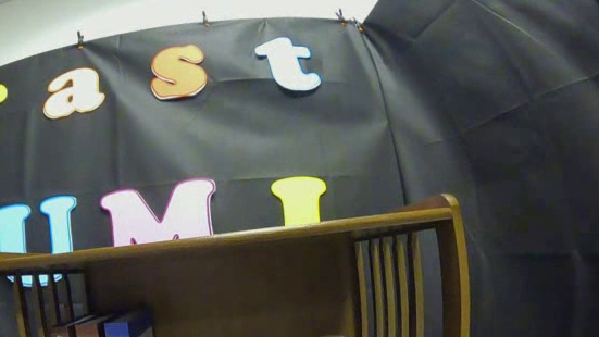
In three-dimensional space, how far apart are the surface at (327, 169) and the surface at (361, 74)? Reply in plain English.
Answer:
Approximately 0.50m.
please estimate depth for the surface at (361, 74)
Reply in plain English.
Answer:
Depth: 1.32m.
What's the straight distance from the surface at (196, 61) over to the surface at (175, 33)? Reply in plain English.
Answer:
I'd say 0.22m.
